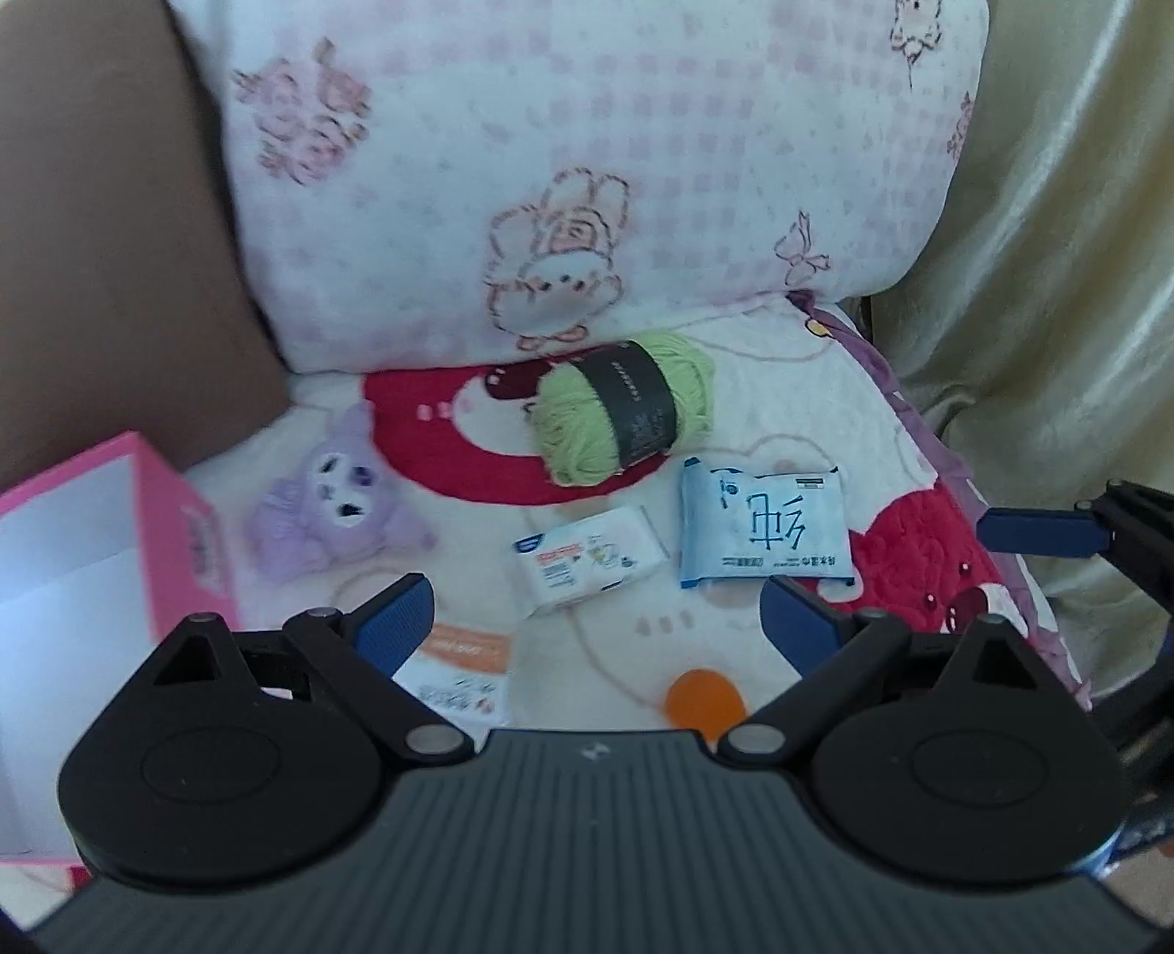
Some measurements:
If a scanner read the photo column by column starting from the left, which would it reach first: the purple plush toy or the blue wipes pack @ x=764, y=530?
the purple plush toy
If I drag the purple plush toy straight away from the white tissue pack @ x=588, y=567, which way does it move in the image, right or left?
left
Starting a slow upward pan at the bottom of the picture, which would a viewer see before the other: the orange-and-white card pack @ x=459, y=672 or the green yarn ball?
the orange-and-white card pack
